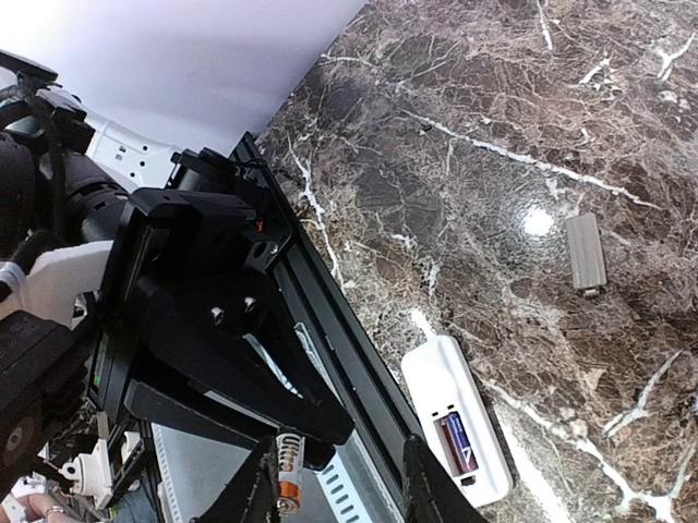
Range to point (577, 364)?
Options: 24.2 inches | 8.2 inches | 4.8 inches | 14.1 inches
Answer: 8.2 inches
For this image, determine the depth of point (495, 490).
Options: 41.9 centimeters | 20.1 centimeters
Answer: 20.1 centimeters
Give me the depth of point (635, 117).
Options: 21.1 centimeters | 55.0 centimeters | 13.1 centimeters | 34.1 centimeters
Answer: 21.1 centimeters
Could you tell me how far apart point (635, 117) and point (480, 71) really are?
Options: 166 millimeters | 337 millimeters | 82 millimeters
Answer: 166 millimeters
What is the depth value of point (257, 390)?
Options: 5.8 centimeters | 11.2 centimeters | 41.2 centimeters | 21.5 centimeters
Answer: 11.2 centimeters
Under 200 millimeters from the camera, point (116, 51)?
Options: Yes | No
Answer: No
